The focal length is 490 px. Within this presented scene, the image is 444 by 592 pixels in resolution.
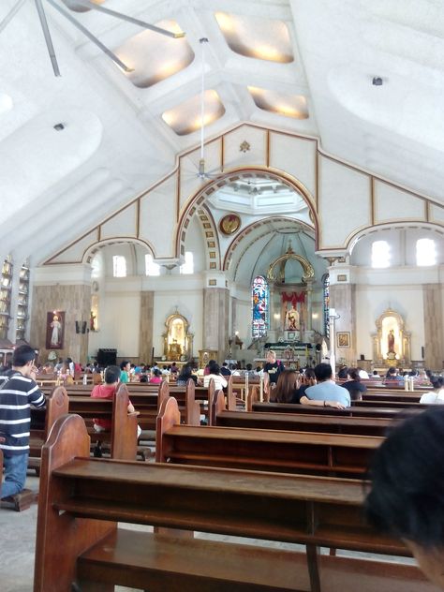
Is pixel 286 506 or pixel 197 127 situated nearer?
pixel 286 506

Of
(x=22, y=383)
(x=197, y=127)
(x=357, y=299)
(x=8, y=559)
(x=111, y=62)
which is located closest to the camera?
(x=8, y=559)

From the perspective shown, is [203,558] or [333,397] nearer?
[203,558]

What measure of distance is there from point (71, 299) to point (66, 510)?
17092 millimetres

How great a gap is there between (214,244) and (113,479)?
63.2 feet

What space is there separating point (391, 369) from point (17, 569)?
39.7 ft

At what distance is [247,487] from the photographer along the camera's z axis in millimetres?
2008

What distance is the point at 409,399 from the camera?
706cm

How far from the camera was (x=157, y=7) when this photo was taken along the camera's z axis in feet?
33.5

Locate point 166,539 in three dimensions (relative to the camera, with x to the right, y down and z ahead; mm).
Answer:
(-273, 1190, 2414)

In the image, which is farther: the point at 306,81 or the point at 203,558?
the point at 306,81

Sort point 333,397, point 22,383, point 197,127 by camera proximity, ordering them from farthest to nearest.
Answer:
point 197,127 > point 333,397 > point 22,383

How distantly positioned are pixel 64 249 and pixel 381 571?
17.8 metres

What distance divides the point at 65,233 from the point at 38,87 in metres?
7.45

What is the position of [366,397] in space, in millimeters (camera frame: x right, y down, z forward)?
(2128, 1495, 7254)

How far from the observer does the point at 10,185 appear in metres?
13.5

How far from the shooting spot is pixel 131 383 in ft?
33.0

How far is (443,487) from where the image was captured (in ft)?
2.70

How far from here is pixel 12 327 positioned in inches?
680

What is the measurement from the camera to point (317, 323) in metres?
26.5

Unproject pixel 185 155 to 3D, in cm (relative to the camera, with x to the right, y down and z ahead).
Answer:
(-125, -477, 1669)

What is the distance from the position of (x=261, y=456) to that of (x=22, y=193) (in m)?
12.5

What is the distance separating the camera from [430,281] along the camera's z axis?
20078 millimetres
